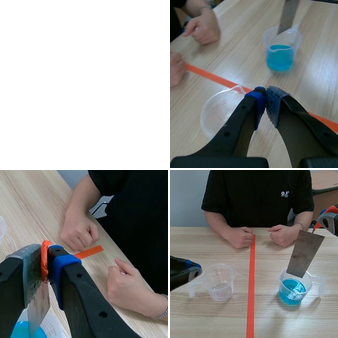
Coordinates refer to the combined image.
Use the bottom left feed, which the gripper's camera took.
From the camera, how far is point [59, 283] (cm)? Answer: ~10cm
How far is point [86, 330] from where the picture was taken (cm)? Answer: ~7cm
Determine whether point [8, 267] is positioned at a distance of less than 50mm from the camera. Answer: No
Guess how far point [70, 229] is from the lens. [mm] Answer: ~510mm
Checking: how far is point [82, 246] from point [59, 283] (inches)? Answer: ~16in
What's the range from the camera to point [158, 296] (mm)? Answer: ~488mm
